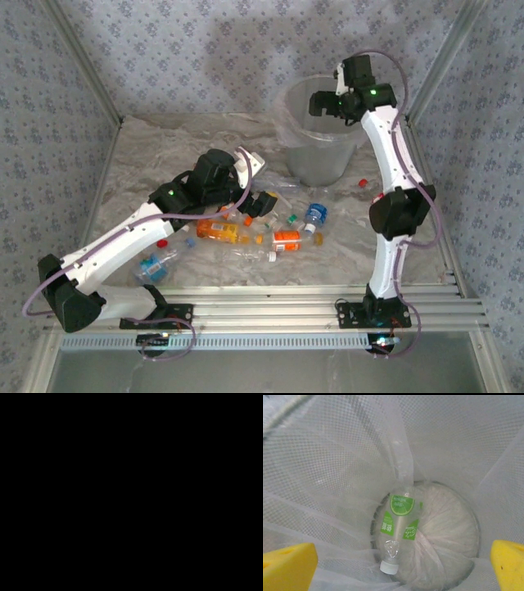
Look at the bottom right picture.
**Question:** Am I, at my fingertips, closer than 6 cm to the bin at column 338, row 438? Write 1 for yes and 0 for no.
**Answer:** 0

